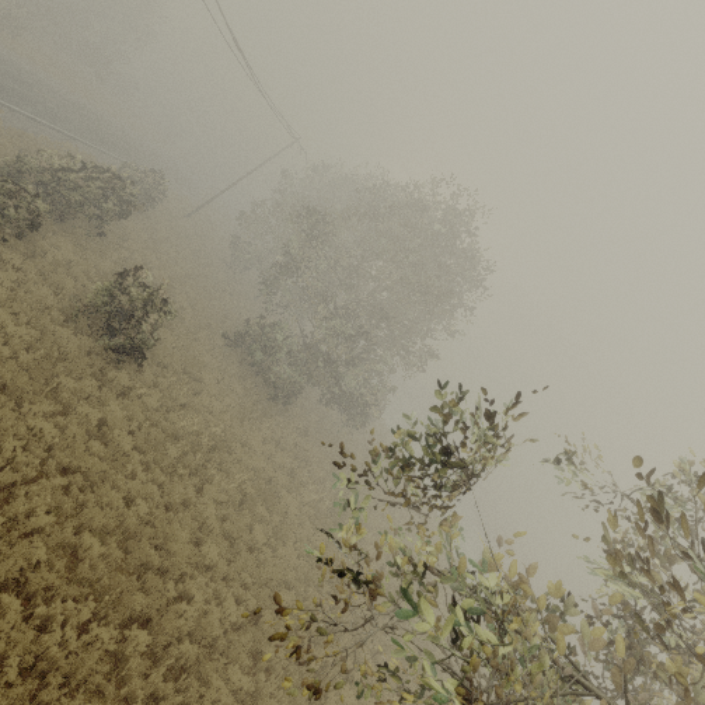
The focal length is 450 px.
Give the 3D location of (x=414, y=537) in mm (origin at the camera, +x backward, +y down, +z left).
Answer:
(-27576, 10796, -3627)

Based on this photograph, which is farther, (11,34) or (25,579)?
(11,34)

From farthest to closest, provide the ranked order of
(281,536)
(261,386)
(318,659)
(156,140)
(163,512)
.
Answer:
(156,140) → (261,386) → (281,536) → (163,512) → (318,659)

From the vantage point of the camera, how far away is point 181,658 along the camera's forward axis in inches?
377

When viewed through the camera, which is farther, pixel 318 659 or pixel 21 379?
pixel 21 379

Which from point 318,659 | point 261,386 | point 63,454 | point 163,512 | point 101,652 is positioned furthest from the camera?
point 261,386

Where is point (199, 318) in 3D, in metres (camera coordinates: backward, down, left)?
(-23.19, -1.85, 7.95)

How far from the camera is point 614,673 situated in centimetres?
462

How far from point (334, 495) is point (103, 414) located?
12.4 metres

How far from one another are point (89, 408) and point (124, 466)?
172 centimetres

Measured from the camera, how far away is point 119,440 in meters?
12.0

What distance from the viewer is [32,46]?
3496 cm

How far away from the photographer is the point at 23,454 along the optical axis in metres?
9.20

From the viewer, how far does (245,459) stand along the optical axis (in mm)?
16712

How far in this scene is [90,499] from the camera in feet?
33.6

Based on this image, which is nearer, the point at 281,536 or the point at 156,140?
the point at 281,536

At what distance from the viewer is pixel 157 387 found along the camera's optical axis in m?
14.8

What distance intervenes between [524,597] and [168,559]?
821 cm

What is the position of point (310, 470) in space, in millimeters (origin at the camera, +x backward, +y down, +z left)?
(-21813, 5469, 2015)
